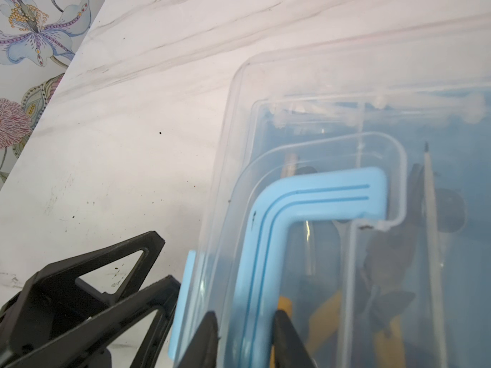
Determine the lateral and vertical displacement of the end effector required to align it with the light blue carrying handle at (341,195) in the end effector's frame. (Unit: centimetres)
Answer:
right 4.0 centimetres and up 4.3 centimetres
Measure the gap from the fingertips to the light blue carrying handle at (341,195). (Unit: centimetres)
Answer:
around 6.3 centimetres
